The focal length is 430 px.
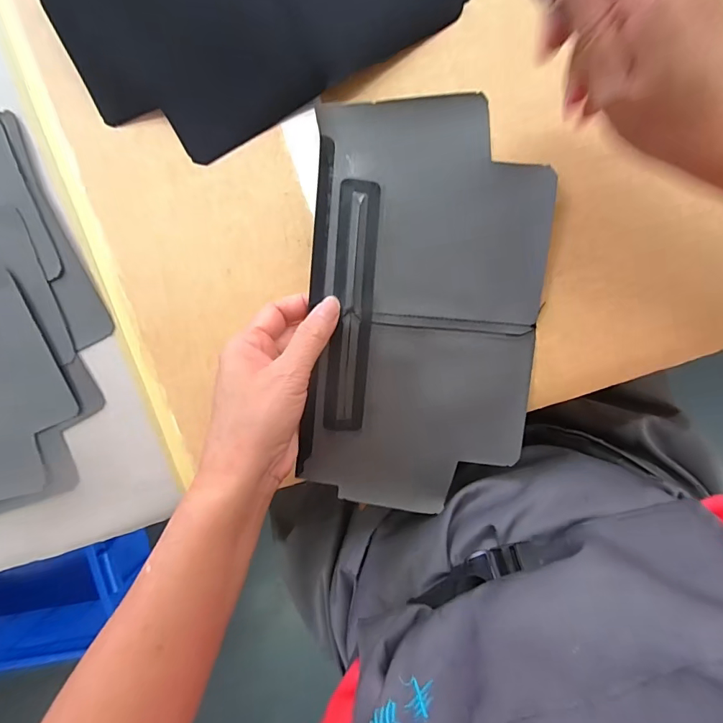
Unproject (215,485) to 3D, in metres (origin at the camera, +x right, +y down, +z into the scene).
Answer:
(-0.079, 0.069, 0.241)

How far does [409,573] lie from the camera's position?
32.5 centimetres

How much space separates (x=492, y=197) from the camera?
0.982 ft

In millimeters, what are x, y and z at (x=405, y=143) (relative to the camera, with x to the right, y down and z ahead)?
(33, -153, 302)

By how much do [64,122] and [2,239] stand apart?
0.097 meters

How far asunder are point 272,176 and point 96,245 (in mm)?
142

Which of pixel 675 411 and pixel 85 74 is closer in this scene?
pixel 85 74

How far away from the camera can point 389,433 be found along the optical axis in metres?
0.321

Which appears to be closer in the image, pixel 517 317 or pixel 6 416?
pixel 517 317

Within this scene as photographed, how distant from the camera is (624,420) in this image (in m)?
0.376

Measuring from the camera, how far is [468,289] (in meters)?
0.310

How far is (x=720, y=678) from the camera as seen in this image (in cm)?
15.2

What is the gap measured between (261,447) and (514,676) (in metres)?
0.163

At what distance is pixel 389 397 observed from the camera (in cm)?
31.6

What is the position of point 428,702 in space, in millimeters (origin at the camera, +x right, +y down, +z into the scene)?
(33, 165, 203)

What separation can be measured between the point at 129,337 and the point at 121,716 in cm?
23.4

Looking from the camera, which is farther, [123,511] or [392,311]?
[123,511]

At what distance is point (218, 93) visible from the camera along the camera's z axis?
0.307m

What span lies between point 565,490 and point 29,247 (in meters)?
0.437

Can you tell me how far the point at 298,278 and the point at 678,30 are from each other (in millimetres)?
246

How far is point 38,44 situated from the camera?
0.317 m
